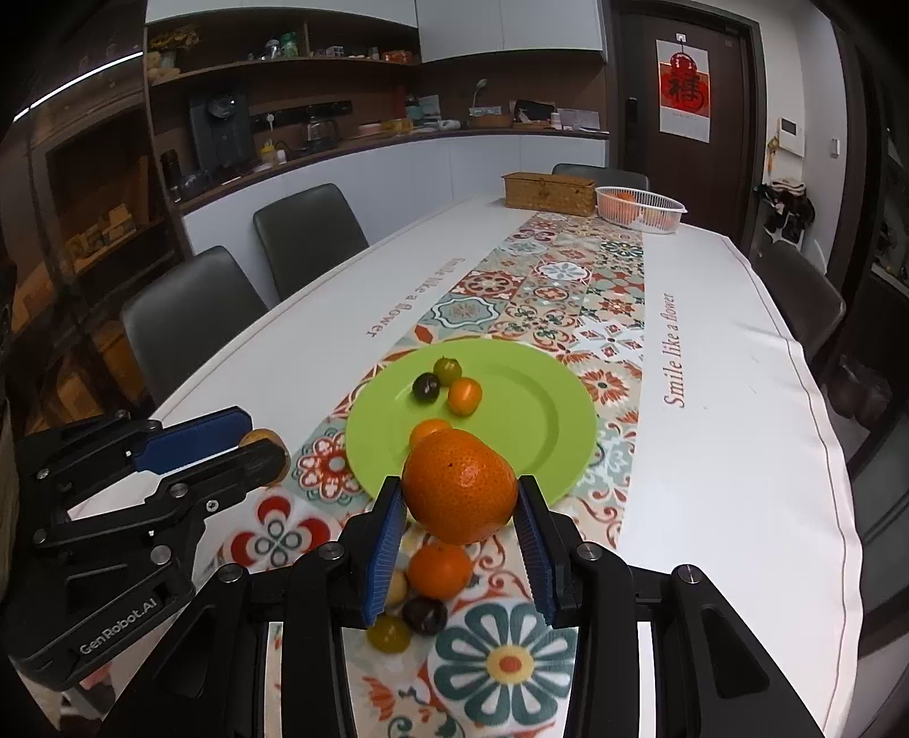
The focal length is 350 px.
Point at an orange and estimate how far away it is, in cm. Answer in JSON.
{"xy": [459, 487], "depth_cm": 10.2}
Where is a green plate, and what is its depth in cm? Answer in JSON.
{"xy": [534, 413], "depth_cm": 31.8}
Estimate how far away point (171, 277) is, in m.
0.637
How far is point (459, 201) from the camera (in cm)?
105.0
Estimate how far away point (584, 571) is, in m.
0.072
